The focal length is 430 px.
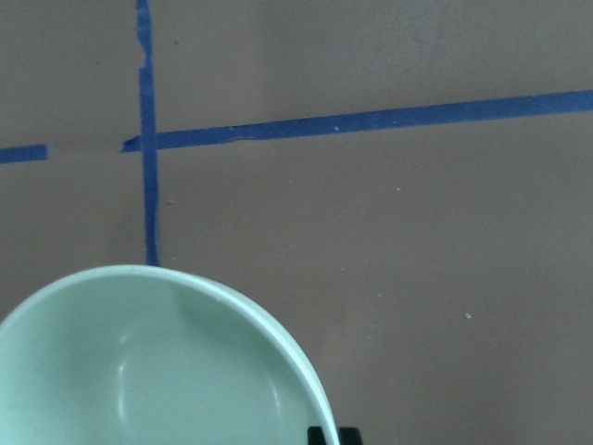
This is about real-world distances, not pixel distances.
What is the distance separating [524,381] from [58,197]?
286 millimetres

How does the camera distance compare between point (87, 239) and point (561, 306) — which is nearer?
point (561, 306)

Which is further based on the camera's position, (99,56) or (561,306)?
(99,56)

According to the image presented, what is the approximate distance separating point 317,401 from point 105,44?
0.786 ft

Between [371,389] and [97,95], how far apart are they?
0.235 metres

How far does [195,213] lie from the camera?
25.0 cm

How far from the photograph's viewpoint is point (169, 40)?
0.254 metres

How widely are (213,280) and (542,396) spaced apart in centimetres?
18.1

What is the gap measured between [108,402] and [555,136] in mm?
245

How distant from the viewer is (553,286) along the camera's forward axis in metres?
0.210

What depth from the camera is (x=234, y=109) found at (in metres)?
0.245

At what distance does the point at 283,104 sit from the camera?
0.784 ft

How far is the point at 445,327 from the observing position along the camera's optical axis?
220 millimetres

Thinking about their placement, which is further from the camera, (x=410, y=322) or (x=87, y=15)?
(x=87, y=15)

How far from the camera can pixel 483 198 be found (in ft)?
0.713

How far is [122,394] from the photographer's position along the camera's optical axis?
0.192 m

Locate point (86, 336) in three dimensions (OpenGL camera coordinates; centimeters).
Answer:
(-9.0, -5.0, -18.3)

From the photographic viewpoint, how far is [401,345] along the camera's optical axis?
0.223m

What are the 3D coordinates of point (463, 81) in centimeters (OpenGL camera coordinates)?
(8.5, 7.2, -21.9)

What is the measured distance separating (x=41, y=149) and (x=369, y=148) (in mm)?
207

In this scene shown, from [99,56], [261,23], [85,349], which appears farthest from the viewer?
[99,56]

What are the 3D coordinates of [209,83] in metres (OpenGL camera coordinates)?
(-0.051, 0.080, -0.249)

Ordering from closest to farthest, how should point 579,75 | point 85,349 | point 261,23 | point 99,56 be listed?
point 85,349, point 579,75, point 261,23, point 99,56
